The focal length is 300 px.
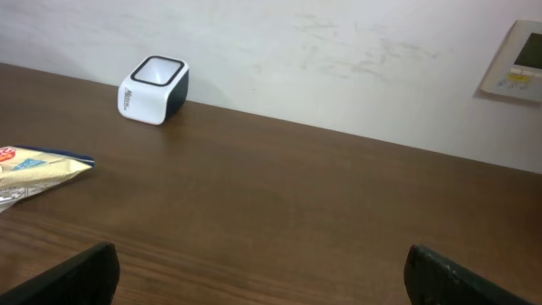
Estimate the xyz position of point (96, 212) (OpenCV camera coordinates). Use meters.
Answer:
(-0.192, 0.066, 0.315)

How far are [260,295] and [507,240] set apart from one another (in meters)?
0.358

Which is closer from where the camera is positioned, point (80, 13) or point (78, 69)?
point (80, 13)

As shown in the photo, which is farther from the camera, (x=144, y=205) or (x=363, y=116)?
(x=363, y=116)

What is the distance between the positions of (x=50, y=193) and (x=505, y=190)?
0.696 metres

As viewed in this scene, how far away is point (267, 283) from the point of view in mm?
281

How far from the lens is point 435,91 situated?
564 mm

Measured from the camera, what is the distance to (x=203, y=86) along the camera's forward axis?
612mm

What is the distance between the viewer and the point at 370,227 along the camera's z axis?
1.246 feet

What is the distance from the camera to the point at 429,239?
0.380 m

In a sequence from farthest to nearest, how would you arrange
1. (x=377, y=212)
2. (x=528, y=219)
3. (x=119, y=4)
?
1. (x=119, y=4)
2. (x=528, y=219)
3. (x=377, y=212)

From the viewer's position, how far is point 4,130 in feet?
1.360

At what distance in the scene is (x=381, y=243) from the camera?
1.176 ft

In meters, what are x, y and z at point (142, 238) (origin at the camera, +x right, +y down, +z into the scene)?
(-0.131, 0.088, 0.297)

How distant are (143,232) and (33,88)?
455mm

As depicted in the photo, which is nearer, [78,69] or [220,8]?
[220,8]

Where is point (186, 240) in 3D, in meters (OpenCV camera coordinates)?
(-0.088, 0.092, 0.305)

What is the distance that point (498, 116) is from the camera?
0.570 m

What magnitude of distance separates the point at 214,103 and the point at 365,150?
0.323 metres

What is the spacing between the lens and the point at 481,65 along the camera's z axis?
530 mm

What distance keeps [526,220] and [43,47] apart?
95.0 centimetres

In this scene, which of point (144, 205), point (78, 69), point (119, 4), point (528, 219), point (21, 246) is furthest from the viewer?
point (78, 69)

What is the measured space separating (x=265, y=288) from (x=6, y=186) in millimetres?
267
